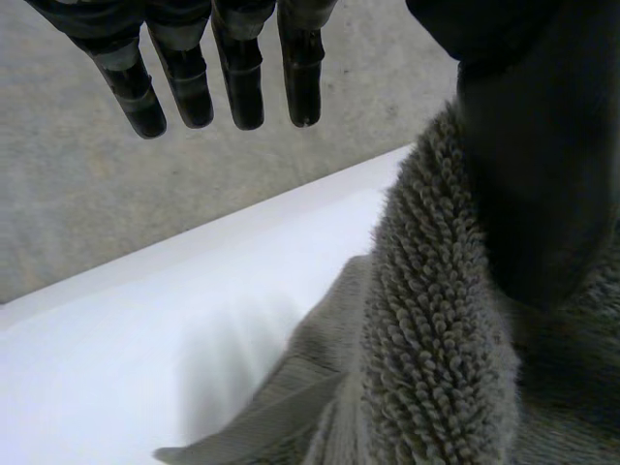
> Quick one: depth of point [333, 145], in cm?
71.6 cm.
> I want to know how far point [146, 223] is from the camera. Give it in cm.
63.7 cm.
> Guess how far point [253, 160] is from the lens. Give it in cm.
67.1 cm.
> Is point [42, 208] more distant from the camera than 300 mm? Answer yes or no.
Yes.
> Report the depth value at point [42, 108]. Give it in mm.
546 mm.
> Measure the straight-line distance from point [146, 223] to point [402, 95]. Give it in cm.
52.9 cm.
